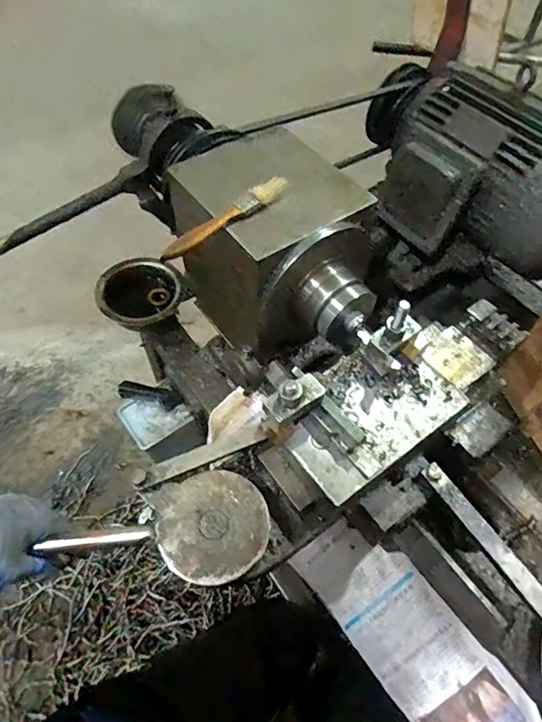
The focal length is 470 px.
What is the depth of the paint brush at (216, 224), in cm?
45.9
